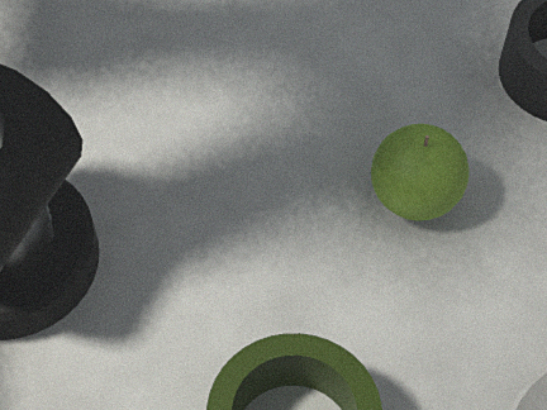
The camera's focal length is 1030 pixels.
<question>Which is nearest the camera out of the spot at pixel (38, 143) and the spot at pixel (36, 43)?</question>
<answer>the spot at pixel (38, 143)</answer>
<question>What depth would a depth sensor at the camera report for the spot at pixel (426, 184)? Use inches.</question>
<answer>27.6 in</answer>
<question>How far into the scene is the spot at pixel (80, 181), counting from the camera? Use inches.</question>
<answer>30.2 in</answer>
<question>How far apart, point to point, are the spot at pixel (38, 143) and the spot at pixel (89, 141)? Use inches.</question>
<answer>6.7 in</answer>
